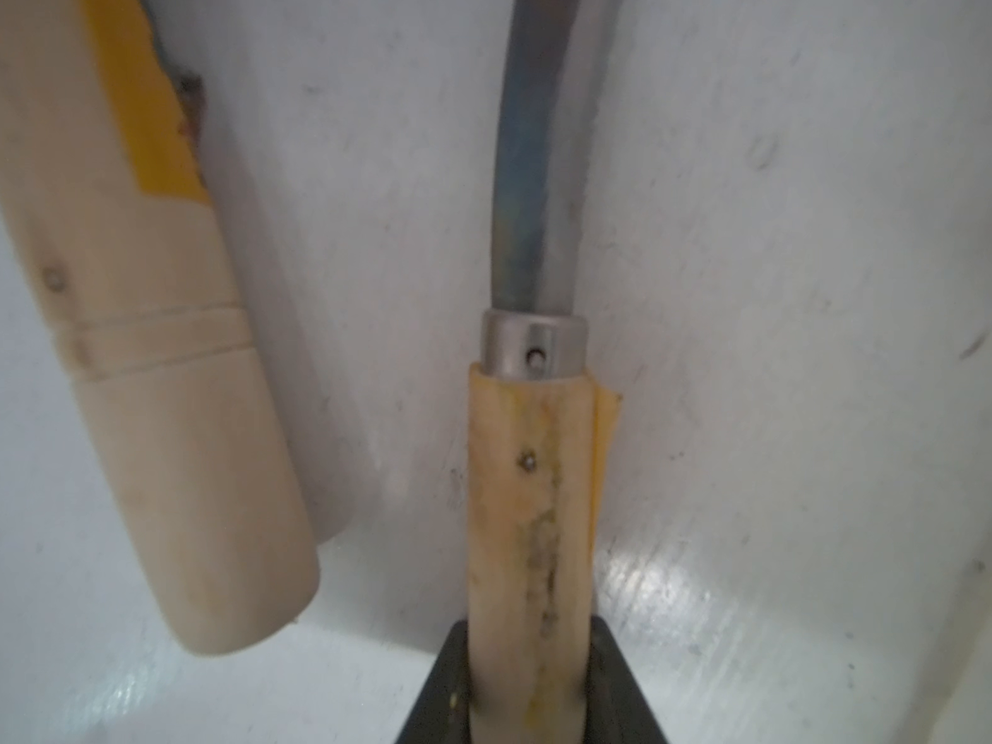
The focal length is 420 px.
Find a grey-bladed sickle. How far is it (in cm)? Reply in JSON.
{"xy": [564, 19], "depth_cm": 5.6}
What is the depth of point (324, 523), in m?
0.086
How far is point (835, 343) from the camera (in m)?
0.076
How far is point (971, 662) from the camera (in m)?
0.093
